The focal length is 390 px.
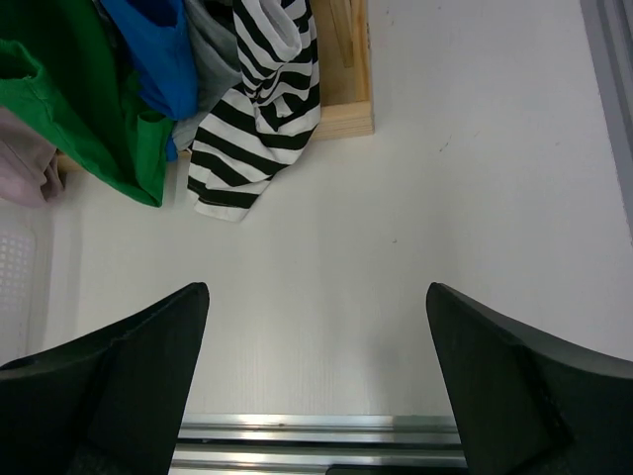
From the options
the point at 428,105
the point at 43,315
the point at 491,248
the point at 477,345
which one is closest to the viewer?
the point at 477,345

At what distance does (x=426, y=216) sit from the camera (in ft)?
1.455

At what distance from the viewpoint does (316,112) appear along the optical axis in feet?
1.408

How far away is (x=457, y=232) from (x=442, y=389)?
17.0cm

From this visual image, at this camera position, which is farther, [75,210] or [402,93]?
[75,210]

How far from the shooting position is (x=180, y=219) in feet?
1.661

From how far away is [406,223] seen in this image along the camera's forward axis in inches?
17.57

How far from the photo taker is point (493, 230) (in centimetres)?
42.6

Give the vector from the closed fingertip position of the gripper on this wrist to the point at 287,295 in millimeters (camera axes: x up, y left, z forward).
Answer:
(-44, 37, 307)

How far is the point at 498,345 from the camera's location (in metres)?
0.091

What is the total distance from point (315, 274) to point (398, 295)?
9.8cm

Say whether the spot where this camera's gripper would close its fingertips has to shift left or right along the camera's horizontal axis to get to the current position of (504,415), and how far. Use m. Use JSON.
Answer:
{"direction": "right", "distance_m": 0.044}

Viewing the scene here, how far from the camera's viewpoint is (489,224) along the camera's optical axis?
42.8cm

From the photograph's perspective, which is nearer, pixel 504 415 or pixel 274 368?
pixel 504 415

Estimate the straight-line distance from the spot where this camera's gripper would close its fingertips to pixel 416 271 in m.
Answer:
0.304

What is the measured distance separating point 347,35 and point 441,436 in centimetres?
45.5

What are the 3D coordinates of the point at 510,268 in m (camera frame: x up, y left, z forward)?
(-0.029, -0.204, 0.413)

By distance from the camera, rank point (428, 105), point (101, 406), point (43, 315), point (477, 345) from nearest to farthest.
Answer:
point (101, 406) → point (477, 345) → point (428, 105) → point (43, 315)

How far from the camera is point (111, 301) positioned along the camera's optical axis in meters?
0.502

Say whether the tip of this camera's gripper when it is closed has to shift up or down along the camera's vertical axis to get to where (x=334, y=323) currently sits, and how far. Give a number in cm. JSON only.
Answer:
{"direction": "down", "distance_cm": 7.2}

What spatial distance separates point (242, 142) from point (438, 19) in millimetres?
301

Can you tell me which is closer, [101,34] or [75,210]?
[101,34]

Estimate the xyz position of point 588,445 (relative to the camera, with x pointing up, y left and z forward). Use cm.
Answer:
(-3.3, -4.4, 6.3)

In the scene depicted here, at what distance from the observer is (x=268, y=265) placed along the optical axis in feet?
1.536

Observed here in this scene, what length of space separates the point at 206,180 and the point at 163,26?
19.1 cm

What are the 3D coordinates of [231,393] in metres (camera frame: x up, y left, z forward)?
(-0.175, 0.102, 0.445)

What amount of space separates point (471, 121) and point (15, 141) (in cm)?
53.0
